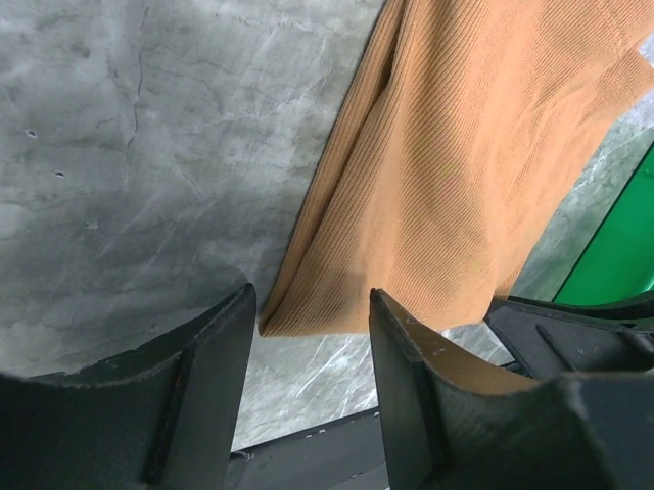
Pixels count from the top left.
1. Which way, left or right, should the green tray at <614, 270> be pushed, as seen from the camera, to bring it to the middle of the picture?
left
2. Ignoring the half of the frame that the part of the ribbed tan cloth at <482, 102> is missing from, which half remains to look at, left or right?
right
